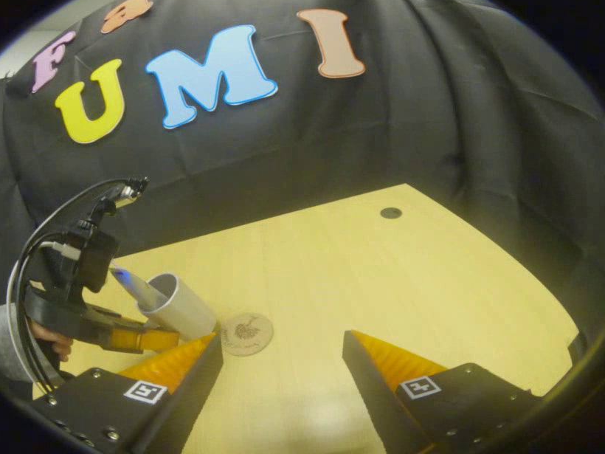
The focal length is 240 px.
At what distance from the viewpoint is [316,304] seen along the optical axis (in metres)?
0.366

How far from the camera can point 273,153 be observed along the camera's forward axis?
66.7cm

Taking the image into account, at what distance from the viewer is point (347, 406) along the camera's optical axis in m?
0.200

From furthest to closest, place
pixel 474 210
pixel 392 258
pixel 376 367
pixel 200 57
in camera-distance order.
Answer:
pixel 474 210 → pixel 200 57 → pixel 392 258 → pixel 376 367

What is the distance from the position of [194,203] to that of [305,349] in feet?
1.983

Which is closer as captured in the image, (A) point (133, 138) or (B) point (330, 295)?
(B) point (330, 295)

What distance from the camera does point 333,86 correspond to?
1.936ft

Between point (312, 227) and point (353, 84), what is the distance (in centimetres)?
51.1

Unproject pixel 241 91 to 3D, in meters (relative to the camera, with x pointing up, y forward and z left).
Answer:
(0.440, 0.558, 0.162)

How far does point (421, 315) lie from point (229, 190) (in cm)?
63.1

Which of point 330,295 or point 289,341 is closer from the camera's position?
point 289,341

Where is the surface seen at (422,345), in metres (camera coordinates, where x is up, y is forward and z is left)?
(-0.176, 0.250, -0.164)

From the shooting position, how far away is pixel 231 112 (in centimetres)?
58.5

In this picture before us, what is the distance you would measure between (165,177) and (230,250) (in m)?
0.358

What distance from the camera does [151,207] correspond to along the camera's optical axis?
67.2cm

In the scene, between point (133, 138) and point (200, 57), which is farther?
point (133, 138)

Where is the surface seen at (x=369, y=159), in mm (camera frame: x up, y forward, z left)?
(249, 726, -221)

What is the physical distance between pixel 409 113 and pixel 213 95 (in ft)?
1.994

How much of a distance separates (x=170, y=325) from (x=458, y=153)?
0.937m

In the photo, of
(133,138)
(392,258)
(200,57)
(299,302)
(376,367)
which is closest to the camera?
(376,367)

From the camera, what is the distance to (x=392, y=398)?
2.79 inches

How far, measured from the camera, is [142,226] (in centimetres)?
69.2

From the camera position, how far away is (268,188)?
0.717 m
